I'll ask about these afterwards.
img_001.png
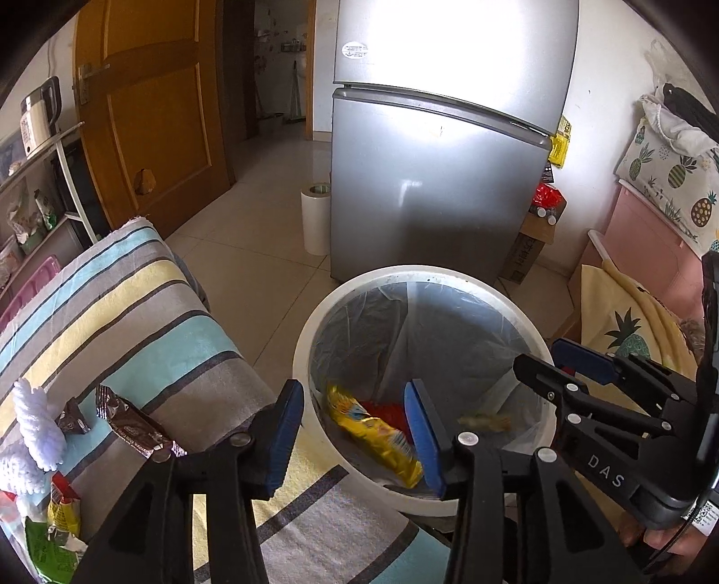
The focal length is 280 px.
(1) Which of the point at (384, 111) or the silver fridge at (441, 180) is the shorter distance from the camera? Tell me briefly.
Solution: Should be the point at (384, 111).
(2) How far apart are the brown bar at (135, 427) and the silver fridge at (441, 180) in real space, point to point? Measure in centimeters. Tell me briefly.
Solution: Just about 62.6 cm.
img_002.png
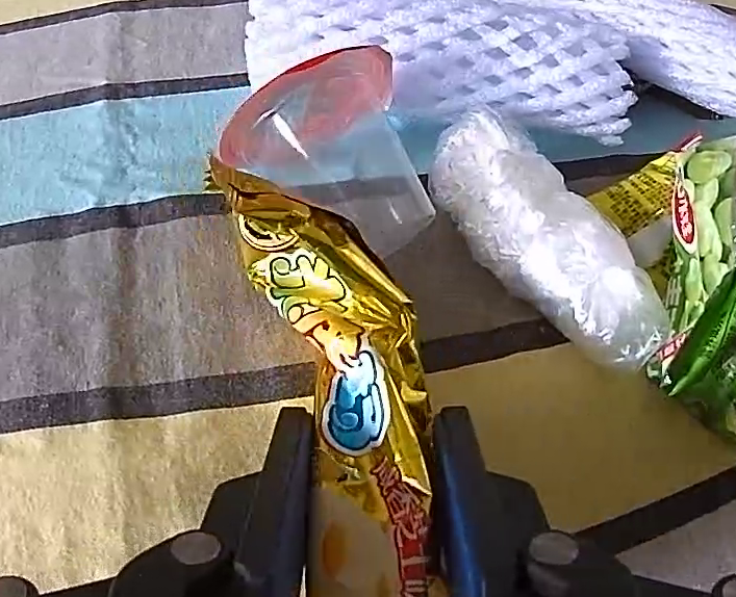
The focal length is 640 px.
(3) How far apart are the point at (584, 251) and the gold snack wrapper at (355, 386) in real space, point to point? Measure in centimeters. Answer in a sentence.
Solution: It's about 6.2 cm.
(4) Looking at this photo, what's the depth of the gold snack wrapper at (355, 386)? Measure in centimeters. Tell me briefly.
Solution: Looks like 11.3 cm.
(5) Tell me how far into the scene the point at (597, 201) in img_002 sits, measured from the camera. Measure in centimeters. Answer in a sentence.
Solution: The point at (597, 201) in img_002 sits about 16.2 cm away.
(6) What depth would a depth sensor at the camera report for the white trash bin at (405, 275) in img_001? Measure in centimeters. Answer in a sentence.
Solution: The camera is 28.9 cm from the white trash bin at (405, 275) in img_001.
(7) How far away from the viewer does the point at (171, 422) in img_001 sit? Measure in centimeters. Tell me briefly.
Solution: Approximately 13.0 cm.
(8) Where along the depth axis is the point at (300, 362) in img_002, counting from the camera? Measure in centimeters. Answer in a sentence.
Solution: The depth is 14.0 cm.
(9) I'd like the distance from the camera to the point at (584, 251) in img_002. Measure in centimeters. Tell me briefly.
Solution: About 13.7 cm from the camera.
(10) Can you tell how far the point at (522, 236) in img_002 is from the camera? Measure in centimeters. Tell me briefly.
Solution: 14.2 cm.
